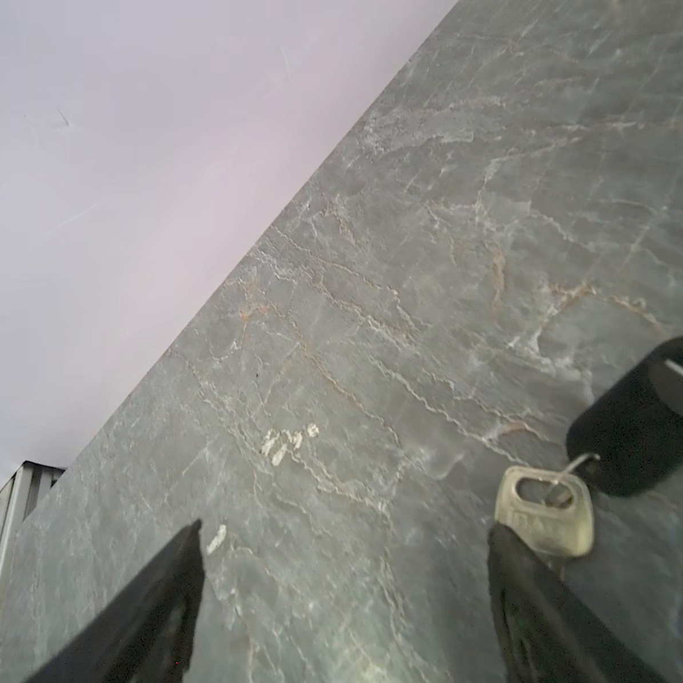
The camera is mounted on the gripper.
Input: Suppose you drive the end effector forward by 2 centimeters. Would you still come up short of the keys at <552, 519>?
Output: no
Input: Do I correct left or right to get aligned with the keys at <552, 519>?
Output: right
